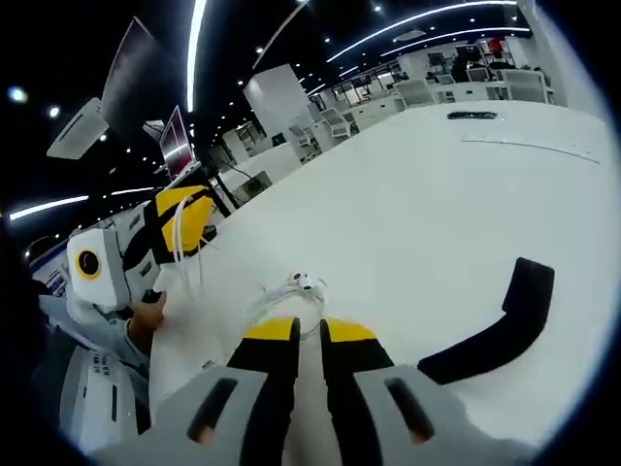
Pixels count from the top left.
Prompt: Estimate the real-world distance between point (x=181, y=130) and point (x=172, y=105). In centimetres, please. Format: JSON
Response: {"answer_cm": 398.4}

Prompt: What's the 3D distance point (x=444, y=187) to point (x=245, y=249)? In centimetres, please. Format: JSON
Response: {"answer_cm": 28.4}

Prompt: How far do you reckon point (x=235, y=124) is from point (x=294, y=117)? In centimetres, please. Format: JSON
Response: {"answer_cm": 222.9}

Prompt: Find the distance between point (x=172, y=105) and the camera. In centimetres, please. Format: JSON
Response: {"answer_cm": 289.3}

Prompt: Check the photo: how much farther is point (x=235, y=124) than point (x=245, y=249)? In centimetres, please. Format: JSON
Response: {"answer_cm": 486.9}

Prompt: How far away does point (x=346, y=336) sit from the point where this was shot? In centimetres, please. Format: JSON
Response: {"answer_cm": 8.9}

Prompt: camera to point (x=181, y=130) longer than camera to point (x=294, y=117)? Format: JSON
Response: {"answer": false}

